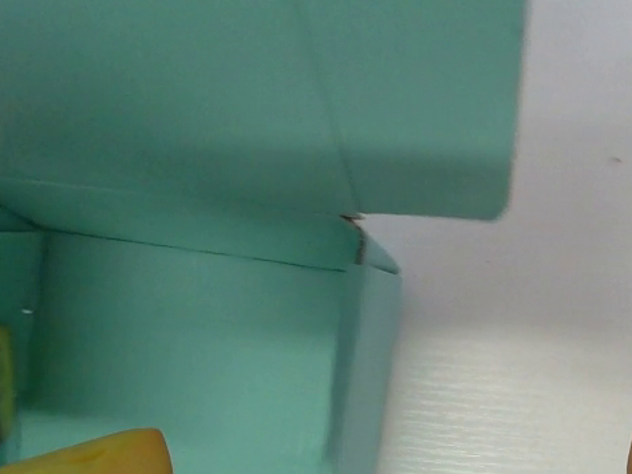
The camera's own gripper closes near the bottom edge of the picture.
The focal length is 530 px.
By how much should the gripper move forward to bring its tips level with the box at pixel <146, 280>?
approximately 9.8 centimetres
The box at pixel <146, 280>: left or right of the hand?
left
